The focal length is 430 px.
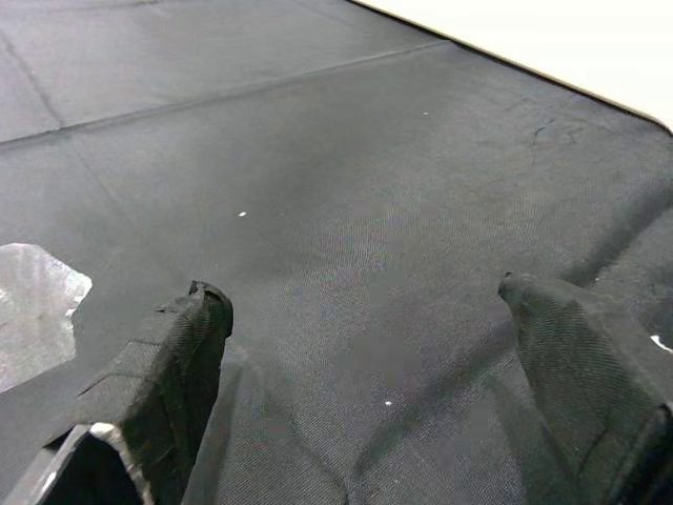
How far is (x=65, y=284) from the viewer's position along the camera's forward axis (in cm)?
14.3

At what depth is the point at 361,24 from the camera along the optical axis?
0.362m

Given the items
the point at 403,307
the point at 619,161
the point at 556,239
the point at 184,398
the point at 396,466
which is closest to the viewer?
the point at 184,398

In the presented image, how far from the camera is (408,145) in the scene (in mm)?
231

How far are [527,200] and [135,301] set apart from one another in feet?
0.568

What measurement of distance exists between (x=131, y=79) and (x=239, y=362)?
0.216 metres

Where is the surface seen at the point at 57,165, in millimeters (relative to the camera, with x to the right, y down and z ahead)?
(-127, -41, 193)

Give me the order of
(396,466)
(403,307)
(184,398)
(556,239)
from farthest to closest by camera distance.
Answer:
(556,239) > (403,307) > (396,466) > (184,398)

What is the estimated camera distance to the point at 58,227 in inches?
6.45

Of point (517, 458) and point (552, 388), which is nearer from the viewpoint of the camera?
point (552, 388)

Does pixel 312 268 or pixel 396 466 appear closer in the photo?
pixel 396 466

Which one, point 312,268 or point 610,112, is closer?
point 312,268

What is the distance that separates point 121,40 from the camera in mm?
305

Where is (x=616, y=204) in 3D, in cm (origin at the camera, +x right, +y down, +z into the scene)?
(13.3, -2.4, 20.6)

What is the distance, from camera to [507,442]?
118 millimetres

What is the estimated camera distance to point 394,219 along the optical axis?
18.5 centimetres

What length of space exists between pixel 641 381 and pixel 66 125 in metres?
0.255

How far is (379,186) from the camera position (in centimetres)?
20.1

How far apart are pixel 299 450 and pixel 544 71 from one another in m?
0.306

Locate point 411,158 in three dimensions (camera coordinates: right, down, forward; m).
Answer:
(0.037, -0.050, 0.222)

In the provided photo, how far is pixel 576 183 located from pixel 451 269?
4.01 inches

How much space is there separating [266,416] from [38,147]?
17.6 centimetres

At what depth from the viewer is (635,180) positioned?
222 mm
